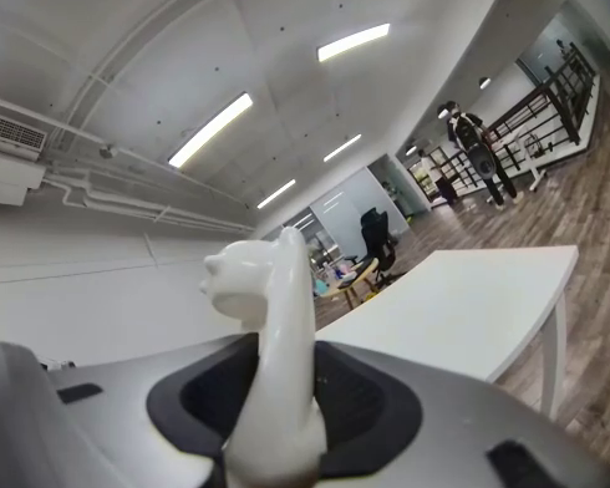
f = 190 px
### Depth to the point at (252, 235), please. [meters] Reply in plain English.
Looking through the camera, the point at (252, 235) is about 6.345m away.

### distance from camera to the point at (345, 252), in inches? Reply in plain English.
The depth of the point at (345, 252) is 230.1in.

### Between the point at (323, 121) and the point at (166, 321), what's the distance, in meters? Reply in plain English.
Measured point to point, the point at (323, 121) and the point at (166, 321) are 5.641m apart.

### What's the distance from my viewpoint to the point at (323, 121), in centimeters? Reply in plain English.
The estimated depth of the point at (323, 121) from the camera is 462.5cm.

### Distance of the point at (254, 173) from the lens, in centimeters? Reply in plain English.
From the lens, the point at (254, 173) is about 500.2cm away.

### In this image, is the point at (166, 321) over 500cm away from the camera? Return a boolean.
False

